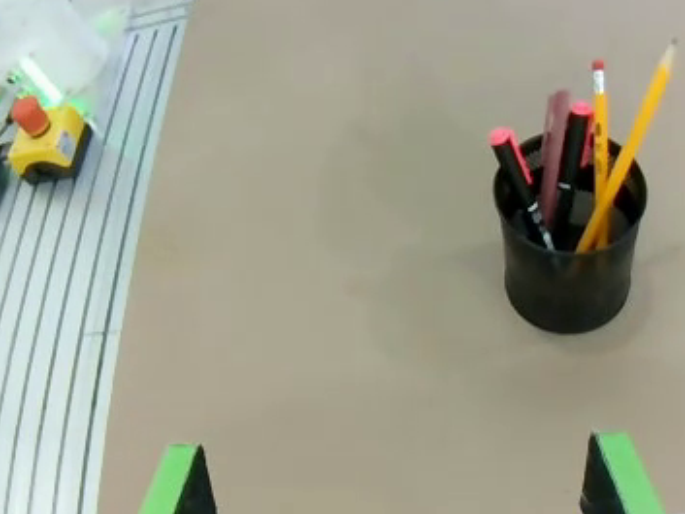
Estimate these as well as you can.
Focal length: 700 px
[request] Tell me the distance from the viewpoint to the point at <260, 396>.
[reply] It's 45.5 cm away.
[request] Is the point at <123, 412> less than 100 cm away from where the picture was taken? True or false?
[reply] true
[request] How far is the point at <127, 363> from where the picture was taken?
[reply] Roughly 49.6 cm from the viewpoint.
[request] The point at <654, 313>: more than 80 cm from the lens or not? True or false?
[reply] false
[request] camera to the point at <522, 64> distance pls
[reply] 55.0 cm.
